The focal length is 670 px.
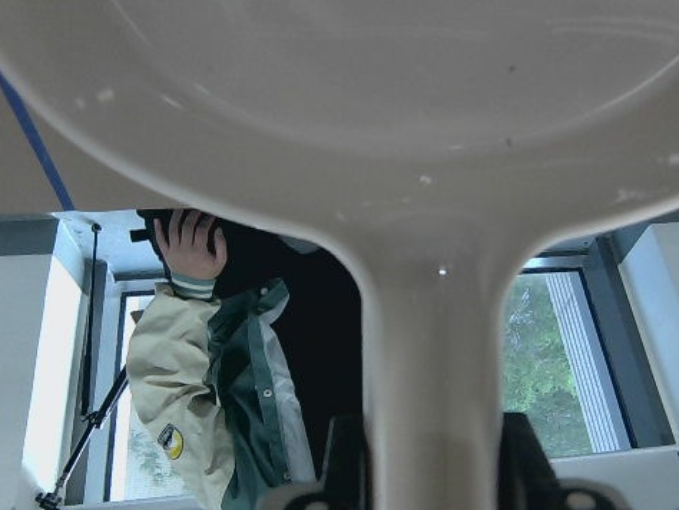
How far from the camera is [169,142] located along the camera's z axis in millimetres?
161

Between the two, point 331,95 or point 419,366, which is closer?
point 419,366

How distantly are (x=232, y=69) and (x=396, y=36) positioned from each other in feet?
0.151

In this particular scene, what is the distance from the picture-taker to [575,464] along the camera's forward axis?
77.88 inches

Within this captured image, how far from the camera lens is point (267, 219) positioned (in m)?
0.148

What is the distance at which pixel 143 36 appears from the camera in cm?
18.3

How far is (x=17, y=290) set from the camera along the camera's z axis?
1767 millimetres

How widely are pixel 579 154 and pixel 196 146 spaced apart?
9.8 centimetres

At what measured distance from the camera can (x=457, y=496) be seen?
5.12 inches

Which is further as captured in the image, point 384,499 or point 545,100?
point 545,100

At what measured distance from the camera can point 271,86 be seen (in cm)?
19.0

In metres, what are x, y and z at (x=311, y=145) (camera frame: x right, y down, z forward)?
(-0.008, -0.030, 0.187)

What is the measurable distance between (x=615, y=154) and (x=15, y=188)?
0.548 metres

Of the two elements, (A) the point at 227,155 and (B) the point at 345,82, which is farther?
(B) the point at 345,82

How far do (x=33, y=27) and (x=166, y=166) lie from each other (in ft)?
0.137

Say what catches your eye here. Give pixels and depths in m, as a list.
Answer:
- beige dustpan (373,80): 0.190 m

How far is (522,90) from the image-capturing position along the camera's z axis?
0.188 metres

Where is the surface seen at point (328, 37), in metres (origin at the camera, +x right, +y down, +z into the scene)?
(-0.003, -0.060, 0.189)
